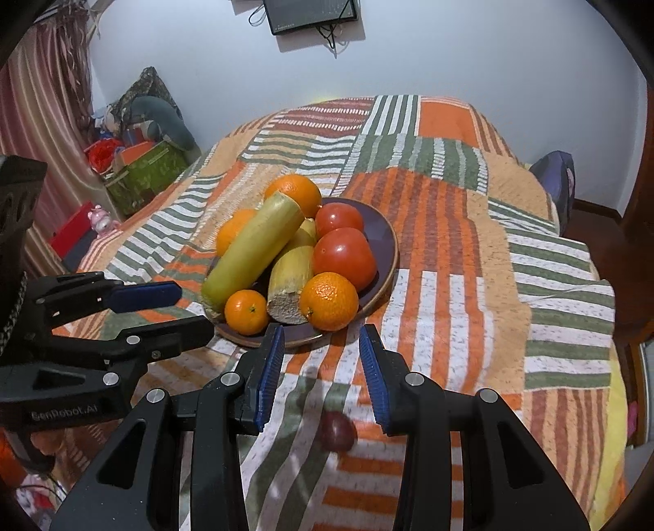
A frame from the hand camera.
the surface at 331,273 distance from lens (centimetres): 15.9
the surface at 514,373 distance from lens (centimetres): 12.4
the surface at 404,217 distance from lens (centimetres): 27.1
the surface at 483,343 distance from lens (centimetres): 13.3
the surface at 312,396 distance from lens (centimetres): 14.5
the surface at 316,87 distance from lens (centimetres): 100.0
